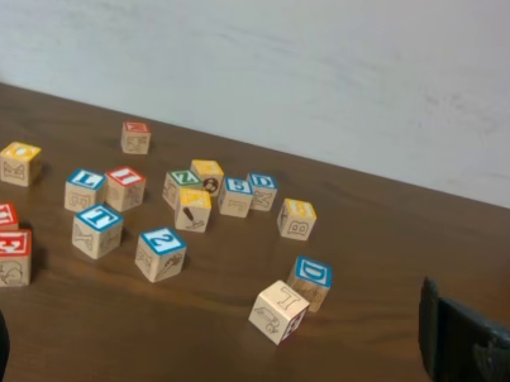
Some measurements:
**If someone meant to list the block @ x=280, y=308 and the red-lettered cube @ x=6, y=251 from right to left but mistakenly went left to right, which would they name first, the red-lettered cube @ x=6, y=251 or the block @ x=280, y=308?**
the red-lettered cube

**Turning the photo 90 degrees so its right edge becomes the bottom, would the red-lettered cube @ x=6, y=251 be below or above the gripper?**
above

